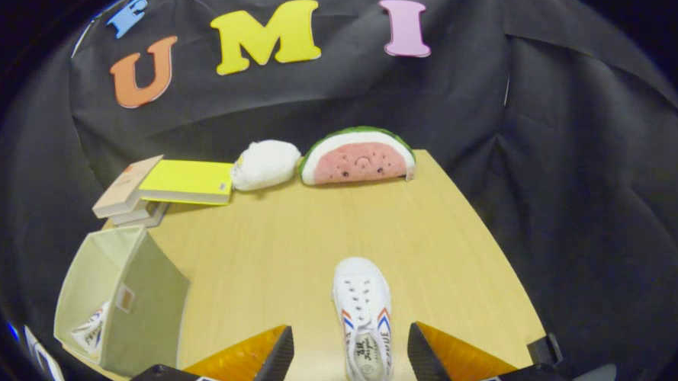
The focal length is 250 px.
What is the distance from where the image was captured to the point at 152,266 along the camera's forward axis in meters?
0.295

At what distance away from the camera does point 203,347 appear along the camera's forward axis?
0.254 m

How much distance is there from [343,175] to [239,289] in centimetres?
37.7

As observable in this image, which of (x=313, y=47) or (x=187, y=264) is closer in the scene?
(x=187, y=264)

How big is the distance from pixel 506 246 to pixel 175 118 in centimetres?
140.8

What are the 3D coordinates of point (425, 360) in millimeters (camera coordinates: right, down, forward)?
(42, 93, 85)

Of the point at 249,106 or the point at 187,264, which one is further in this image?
the point at 249,106

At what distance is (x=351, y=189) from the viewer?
590 mm

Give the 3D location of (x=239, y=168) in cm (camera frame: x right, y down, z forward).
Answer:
(-25.4, -7.1, 59.6)

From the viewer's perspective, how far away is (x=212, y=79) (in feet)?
2.209

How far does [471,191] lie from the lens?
1.021 meters

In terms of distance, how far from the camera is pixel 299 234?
46.7 centimetres

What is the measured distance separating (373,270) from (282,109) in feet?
2.236

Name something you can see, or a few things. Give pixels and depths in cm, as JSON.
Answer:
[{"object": "table", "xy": [284, 254], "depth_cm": 42.2}]

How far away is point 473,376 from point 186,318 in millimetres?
432

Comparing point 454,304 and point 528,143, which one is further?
point 528,143

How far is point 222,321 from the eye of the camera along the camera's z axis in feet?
0.974

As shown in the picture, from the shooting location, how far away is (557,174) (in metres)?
0.537
